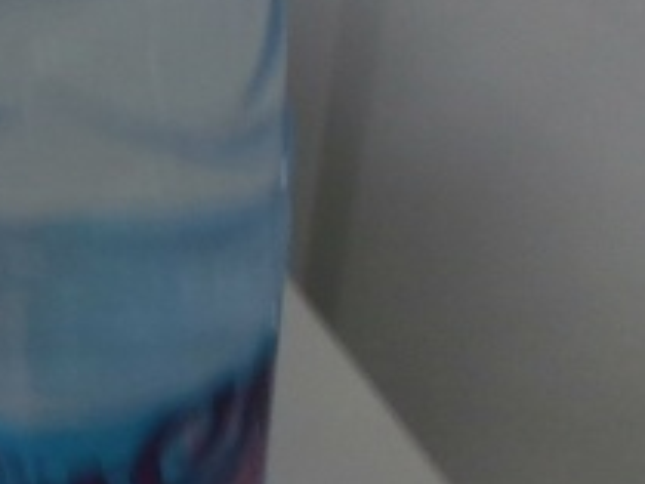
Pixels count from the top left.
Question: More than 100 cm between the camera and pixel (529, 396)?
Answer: No

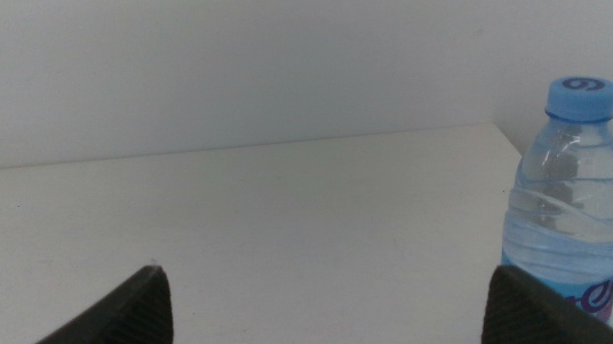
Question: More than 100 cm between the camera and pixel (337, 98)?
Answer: No

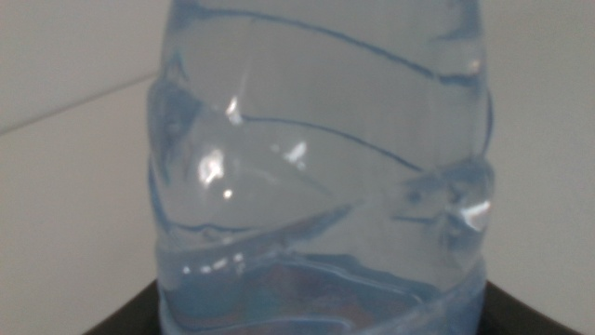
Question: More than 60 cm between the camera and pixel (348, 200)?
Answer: No

